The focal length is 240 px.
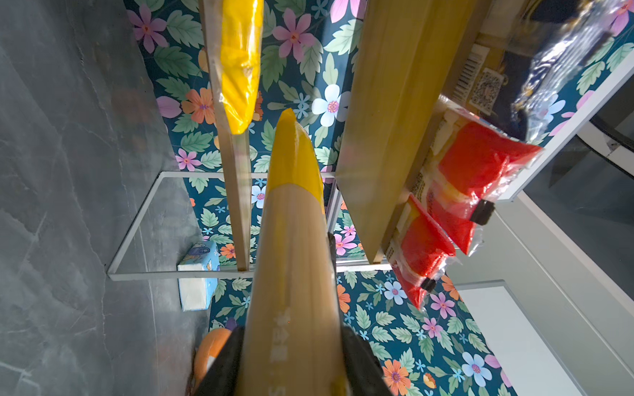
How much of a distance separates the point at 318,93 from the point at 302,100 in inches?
1.36

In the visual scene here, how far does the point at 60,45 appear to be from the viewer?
0.206 metres

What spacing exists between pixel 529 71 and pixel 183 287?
56.5cm

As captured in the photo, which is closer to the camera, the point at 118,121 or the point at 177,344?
the point at 118,121

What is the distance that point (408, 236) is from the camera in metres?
0.262

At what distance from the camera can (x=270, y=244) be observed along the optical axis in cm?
10.7

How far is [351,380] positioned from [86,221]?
0.973 ft

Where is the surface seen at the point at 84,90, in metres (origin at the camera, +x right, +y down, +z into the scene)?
(-0.247, -0.108, 0.234)

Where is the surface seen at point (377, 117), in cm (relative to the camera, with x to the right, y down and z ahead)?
(7.1, -9.0, 30.2)

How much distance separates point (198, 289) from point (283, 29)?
1.617ft

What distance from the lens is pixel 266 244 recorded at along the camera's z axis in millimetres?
108

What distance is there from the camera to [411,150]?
0.239m

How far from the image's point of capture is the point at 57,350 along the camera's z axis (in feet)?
0.615

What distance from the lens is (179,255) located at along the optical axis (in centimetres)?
48.9

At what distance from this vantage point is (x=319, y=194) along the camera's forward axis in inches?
5.70

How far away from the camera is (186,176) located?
1.475ft

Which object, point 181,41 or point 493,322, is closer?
point 181,41

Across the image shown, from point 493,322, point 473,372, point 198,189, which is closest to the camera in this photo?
point 198,189

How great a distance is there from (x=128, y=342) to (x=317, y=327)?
14.11 inches

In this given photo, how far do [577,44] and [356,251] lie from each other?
0.864 metres

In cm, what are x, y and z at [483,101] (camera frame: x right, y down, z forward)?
(11.1, -6.1, 17.6)

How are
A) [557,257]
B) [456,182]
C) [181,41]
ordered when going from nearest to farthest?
[456,182]
[181,41]
[557,257]

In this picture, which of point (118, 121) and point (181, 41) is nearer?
point (118, 121)
